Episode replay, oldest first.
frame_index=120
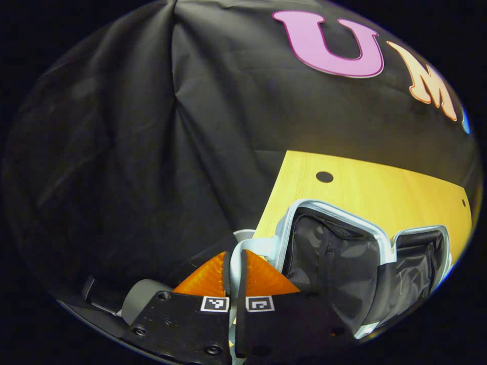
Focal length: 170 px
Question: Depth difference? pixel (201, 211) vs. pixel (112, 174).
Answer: Roughly 0.316 metres.

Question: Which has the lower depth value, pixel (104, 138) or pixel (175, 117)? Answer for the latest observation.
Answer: Pixel (104, 138).

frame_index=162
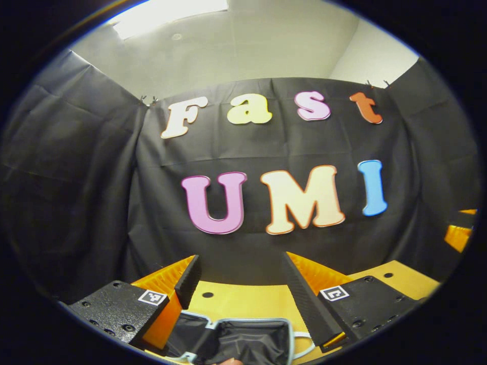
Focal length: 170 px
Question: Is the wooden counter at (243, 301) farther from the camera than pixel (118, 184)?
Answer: No.

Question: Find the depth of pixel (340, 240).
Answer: Roughly 0.612 metres.

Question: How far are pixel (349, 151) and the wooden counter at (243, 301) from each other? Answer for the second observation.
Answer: Roughly 0.868 metres.

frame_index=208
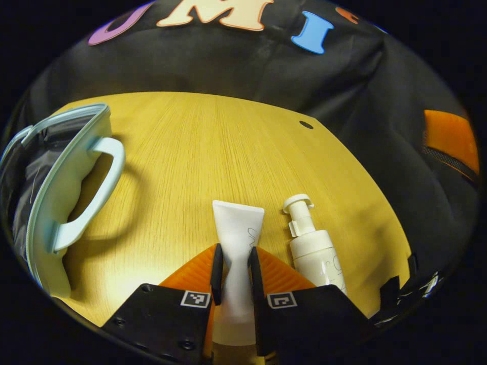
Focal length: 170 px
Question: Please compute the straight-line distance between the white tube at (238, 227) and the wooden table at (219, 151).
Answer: Roughly 0.149 metres.

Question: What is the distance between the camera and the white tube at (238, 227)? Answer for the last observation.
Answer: Roughly 0.144 metres.

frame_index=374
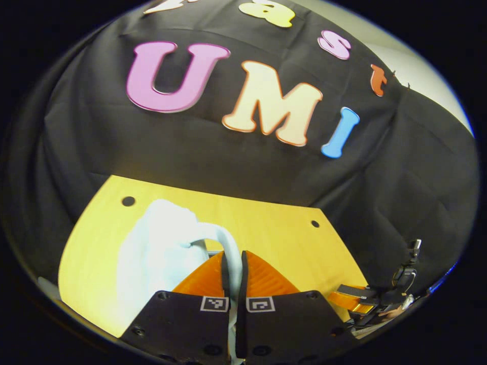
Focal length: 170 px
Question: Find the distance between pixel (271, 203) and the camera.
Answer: Roughly 0.786 metres.

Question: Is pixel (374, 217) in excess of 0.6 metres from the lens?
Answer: Yes.

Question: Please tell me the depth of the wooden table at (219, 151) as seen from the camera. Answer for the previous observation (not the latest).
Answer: Roughly 0.248 metres.

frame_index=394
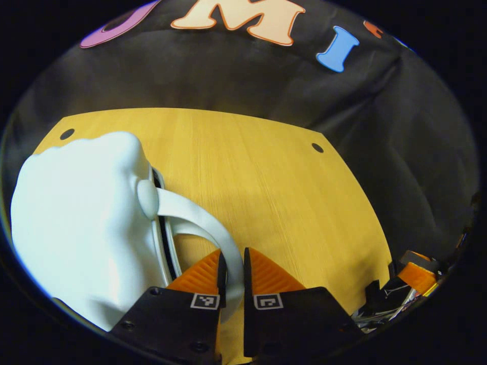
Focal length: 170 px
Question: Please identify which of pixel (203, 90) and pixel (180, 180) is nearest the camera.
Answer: Pixel (180, 180).

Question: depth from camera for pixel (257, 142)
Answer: Roughly 0.456 metres.

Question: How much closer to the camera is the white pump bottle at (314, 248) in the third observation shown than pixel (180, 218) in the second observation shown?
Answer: 0.625 metres.

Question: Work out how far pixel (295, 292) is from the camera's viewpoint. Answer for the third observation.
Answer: Roughly 0.064 metres.

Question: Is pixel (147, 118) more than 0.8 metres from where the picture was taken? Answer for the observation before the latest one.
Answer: No.

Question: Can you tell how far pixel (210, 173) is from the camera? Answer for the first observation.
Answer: Roughly 0.686 metres.

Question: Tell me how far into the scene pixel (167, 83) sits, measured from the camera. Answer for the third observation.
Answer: Roughly 0.437 metres.

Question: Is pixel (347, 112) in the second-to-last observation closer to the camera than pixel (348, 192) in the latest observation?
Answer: No.

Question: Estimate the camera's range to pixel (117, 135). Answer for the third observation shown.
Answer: Roughly 0.216 metres.

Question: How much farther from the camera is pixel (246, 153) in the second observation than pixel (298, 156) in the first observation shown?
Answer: 0.187 metres.

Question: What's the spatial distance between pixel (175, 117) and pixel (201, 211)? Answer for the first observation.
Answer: Roughly 0.469 metres.

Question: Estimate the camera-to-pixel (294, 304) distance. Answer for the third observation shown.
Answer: Roughly 0.054 metres.

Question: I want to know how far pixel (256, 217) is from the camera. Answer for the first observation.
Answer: Roughly 0.830 metres.

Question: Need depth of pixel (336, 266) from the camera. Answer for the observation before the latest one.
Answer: Roughly 0.501 metres.

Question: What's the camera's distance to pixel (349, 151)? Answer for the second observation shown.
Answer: Roughly 0.612 metres.

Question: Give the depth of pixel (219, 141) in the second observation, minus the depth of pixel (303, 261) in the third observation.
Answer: 0.598 metres.

